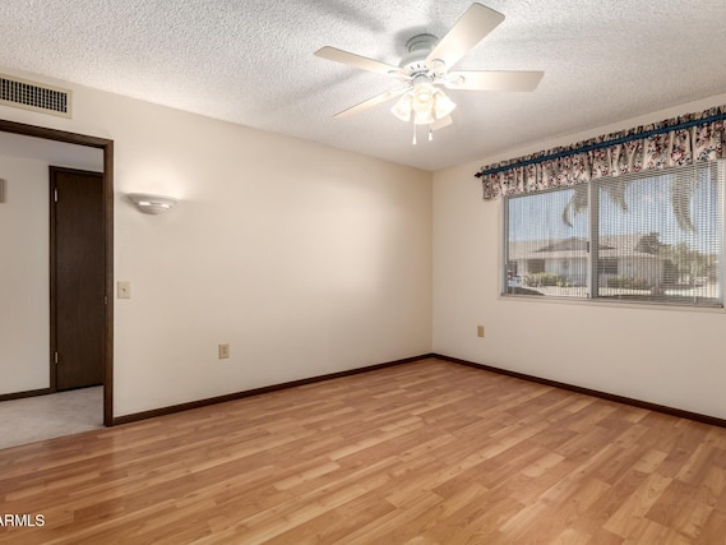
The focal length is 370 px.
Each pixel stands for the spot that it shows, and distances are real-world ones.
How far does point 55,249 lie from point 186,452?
109 inches

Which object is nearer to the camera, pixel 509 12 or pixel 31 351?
pixel 509 12

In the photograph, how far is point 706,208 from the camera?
283 centimetres

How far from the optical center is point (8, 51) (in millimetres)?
2199

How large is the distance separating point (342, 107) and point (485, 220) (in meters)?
2.15

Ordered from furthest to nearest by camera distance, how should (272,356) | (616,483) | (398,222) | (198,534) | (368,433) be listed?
(398,222) > (272,356) > (368,433) > (616,483) > (198,534)

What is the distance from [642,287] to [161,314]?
3.97 metres

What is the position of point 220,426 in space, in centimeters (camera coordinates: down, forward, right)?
(112, 271, -104)

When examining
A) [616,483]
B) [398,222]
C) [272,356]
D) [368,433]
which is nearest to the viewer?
[616,483]

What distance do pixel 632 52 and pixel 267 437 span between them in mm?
3320

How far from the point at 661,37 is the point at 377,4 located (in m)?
1.60

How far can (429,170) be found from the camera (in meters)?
4.85

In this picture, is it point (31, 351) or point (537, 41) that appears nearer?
point (537, 41)

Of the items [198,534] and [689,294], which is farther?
[689,294]

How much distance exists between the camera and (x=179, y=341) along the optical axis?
9.91ft

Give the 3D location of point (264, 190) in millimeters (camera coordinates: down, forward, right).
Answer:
(-763, 3479, -918)

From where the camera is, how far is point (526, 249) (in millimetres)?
4007

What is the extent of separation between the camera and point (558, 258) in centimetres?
375

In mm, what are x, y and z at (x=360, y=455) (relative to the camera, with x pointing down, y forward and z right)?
(1122, 2291, -16)

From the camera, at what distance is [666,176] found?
3.02m

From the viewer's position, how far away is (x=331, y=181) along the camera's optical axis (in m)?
3.94

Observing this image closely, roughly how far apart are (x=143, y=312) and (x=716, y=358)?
14.1ft

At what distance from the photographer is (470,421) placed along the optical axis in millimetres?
2802
